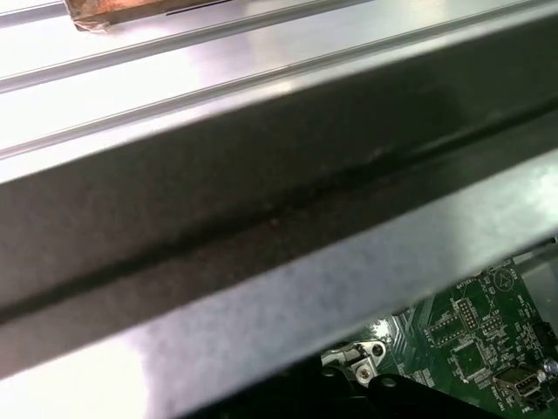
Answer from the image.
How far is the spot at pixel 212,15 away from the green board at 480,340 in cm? 24.9 centimetres.
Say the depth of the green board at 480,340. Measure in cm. 18.4 centimetres.
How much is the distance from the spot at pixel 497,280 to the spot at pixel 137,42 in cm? 25.3 centimetres.
